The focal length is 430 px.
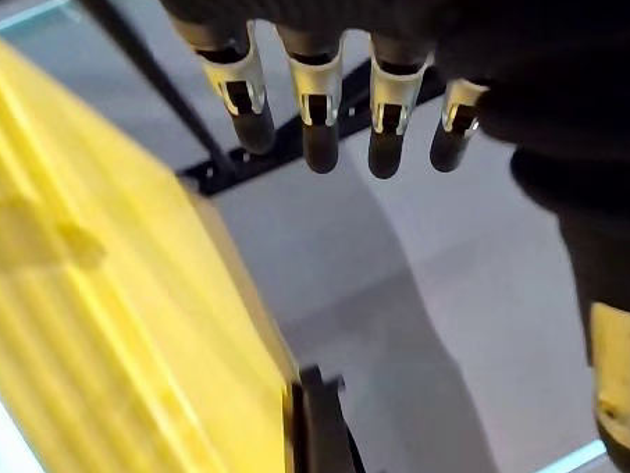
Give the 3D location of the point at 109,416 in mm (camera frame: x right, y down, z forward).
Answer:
(-47, 41, 100)

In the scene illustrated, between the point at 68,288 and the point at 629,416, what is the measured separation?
0.137 meters

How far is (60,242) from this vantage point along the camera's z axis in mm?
111

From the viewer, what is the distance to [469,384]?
62.3 cm

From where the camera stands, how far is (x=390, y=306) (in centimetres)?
62.8

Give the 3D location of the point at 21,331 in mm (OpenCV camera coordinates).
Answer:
(-67, 22, 104)

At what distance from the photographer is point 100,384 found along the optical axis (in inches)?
3.99

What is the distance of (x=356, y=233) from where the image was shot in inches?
24.94

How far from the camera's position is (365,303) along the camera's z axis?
62.7 centimetres

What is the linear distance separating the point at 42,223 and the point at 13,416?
47mm

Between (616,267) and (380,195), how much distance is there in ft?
1.886

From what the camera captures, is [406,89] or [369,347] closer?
[406,89]

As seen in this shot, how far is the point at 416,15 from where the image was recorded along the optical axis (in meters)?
0.066

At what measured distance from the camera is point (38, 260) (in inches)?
4.26

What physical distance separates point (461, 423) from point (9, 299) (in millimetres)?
649

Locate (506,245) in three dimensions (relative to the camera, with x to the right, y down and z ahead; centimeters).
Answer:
(29.0, 1.3, 64.0)

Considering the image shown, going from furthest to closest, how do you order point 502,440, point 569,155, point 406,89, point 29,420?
point 502,440 > point 406,89 > point 29,420 > point 569,155

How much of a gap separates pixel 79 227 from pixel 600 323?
11.9 cm

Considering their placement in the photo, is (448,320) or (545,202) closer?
(545,202)

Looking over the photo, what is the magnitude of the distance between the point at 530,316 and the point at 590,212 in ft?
2.128

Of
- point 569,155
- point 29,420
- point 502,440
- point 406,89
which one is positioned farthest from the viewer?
point 502,440

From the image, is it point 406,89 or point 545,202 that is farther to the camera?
point 406,89

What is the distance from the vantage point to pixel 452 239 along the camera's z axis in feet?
2.098
